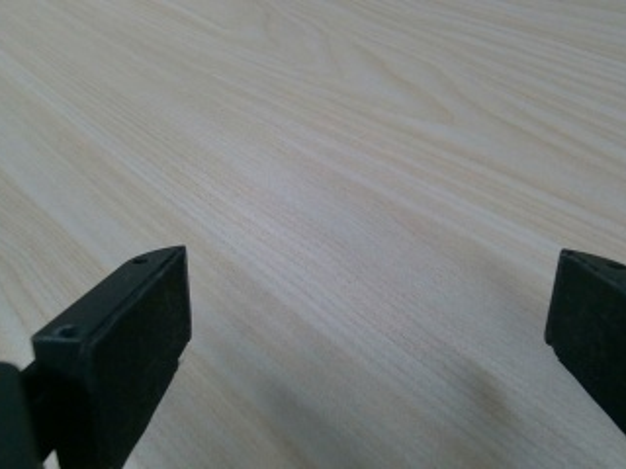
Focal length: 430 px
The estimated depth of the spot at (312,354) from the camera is 12.4 centimeters.
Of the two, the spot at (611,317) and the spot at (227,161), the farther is the spot at (227,161).
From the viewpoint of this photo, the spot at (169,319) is 8.5 centimeters away.
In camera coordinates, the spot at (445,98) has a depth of 18.2 centimeters.
